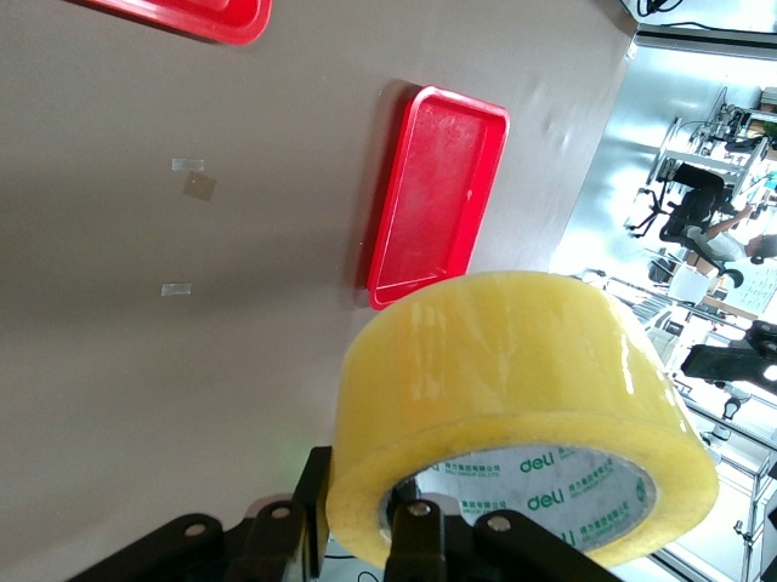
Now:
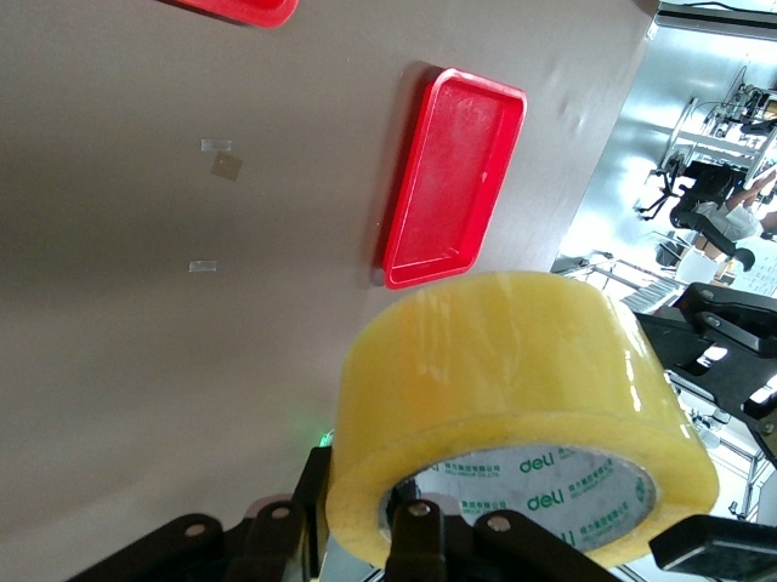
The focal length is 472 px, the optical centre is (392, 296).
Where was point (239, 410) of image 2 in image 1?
[219, 438]
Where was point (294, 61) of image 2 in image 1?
[268, 79]
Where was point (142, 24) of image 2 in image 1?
[105, 42]
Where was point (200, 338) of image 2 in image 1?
[175, 364]
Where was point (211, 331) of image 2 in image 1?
[187, 356]
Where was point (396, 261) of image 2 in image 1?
[380, 281]
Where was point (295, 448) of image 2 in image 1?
[280, 471]
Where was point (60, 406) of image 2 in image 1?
[21, 440]
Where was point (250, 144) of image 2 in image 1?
[224, 164]
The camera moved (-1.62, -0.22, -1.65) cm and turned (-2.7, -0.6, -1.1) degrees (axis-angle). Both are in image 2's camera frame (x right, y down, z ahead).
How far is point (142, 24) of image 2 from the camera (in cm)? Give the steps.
In image 1: (105, 42)
Lens distortion: small
With the camera's turn undone = (105, 42) rotated by (2.7, 0.6, 1.1) degrees = (109, 9)
Parallax in x = 109 − 142 = -33 px
Pixels from centre = 109 − 392 = -283 px
Depth = (focal length × move right − pixels from centre × move ahead) / parallax = (472 × (-1.62) − (-283) × (-1.65)) / (-33) = (-764.64 − 466.95) / (-33) = -1231.59 / (-33) = 37.3 cm
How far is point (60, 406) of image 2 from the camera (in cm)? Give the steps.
In image 1: (21, 440)
Lens distortion: small
With the camera's turn undone = (21, 440) rotated by (2.7, 0.6, 1.1) degrees = (31, 408)
Parallax in x = 31 − 60 = -29 px
Pixels from centre = 31 − 392 = -361 px
Depth = (focal length × move right − pixels from centre × move ahead) / parallax = (472 × (-1.62) − (-361) × (-1.65)) / (-29) = (-764.64 − 595.65) / (-29) = -1360.29 / (-29) = 46.9 cm
